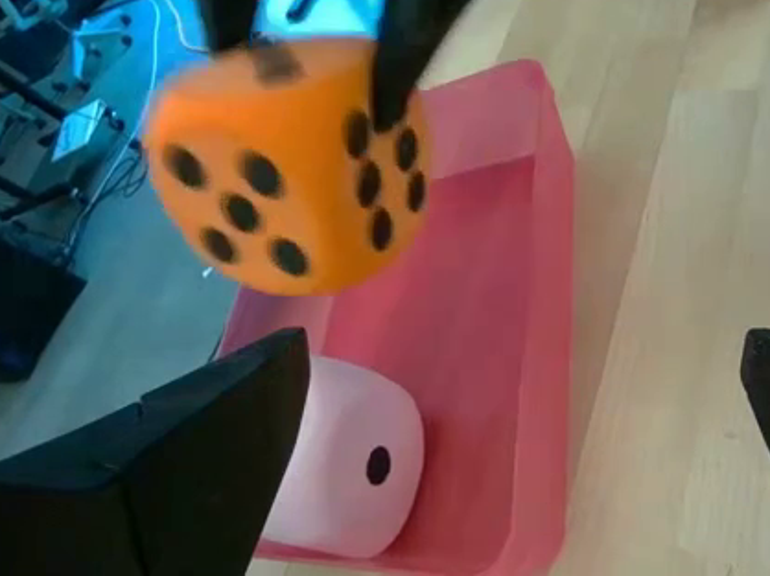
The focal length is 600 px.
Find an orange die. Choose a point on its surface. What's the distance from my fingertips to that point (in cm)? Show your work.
Where the fingertips would meet: pixel (518, 354), depth ~ 11.0 cm
Orange die: pixel (288, 186), depth ~ 19.2 cm
Forward = object depth - fingertip depth = 19.2 - 11.0 = 8.2 cm
Right of the fingertips ~ -6.7 cm
Down from the fingertips ~ -3.9 cm
Distance = sqrt(forward**2 + right**2 + down**2) = sqrt(8.2**2 + (-6.7)**2 + (-3.9)**2) = 11.3 cm
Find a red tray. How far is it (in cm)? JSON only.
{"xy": [452, 324], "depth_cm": 35.4}
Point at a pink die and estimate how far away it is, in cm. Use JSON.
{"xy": [354, 468], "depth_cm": 26.0}
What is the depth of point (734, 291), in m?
0.283
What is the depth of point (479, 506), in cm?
28.9
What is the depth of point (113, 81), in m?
3.333
